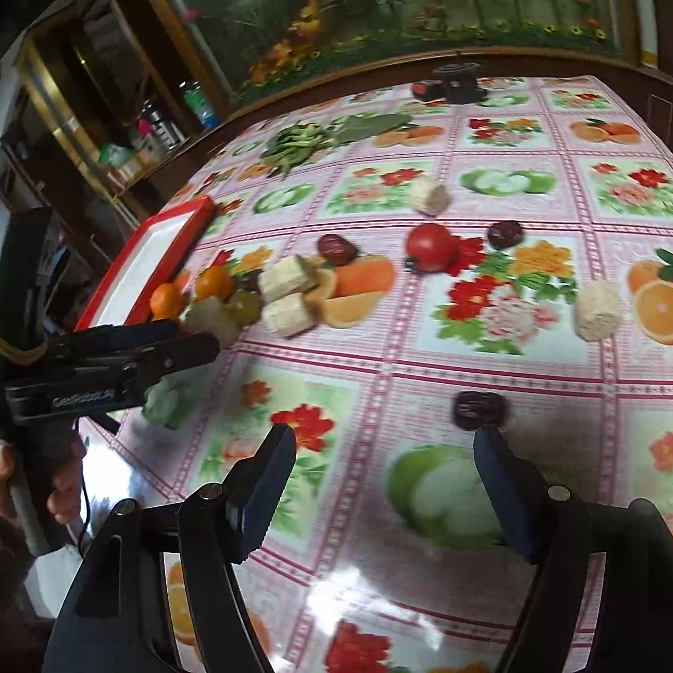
### Grasp planning: width of the dark red tomato near <430, 244>, in m?
Approximately 0.03 metres.

### What's the camera depth reading for the dark red tomato near <430, 244>, in m?
I'd estimate 0.19 metres.

### Distance of the wrinkled date near <474, 407> relative to the tangerine near <215, 281>, in m?
I get 0.22 metres.

### If I'm looking through this camera, how far away is the tangerine near <215, 281>, in m?
0.24 metres or so.

